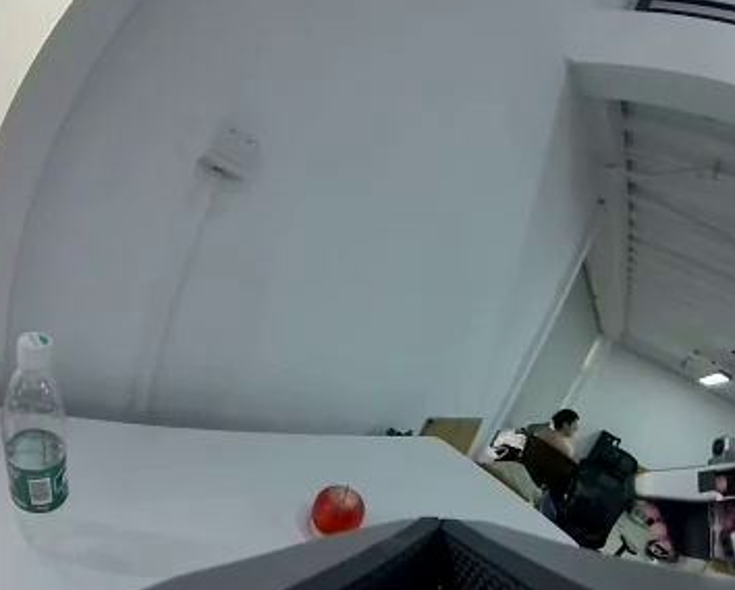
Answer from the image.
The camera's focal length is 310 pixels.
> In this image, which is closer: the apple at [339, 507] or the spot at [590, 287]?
Closer: the apple at [339, 507]
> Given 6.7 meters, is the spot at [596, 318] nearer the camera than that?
Yes.
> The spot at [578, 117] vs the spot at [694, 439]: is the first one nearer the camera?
Yes.
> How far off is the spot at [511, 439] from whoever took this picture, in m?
That's 2.59 meters.
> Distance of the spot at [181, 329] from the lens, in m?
Approximately 0.58 meters.
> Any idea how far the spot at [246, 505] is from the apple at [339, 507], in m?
Roughly 0.15 meters.
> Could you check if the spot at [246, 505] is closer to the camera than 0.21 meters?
No.
